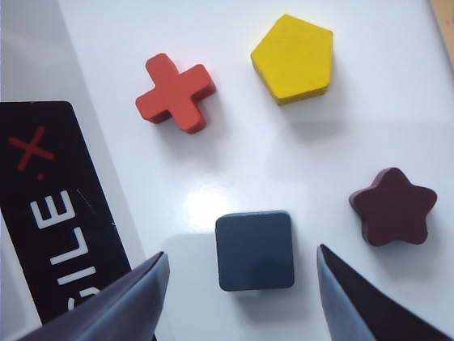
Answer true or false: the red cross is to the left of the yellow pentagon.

true

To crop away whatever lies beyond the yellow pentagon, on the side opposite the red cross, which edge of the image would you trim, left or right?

right

